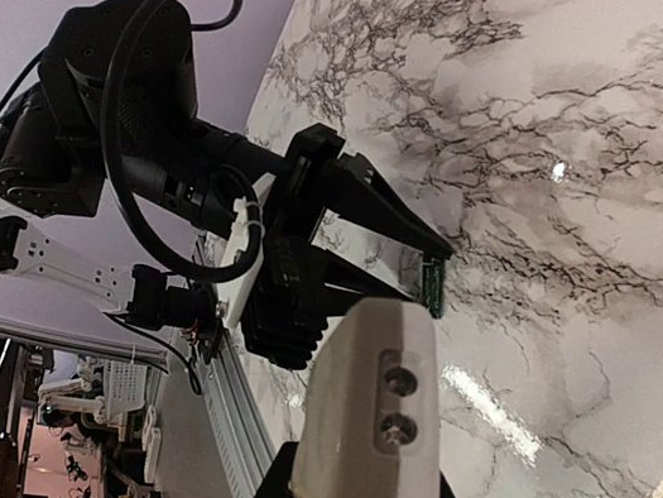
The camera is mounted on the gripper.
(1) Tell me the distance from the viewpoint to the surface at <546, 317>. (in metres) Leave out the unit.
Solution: 0.181
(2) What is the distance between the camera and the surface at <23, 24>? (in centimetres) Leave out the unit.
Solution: 54.2
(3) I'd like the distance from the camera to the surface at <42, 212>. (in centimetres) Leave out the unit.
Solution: 23.3
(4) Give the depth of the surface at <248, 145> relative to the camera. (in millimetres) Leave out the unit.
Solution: 226
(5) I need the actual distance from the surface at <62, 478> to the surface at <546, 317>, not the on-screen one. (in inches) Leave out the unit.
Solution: 160.0
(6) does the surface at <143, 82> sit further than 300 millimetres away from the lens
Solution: No.
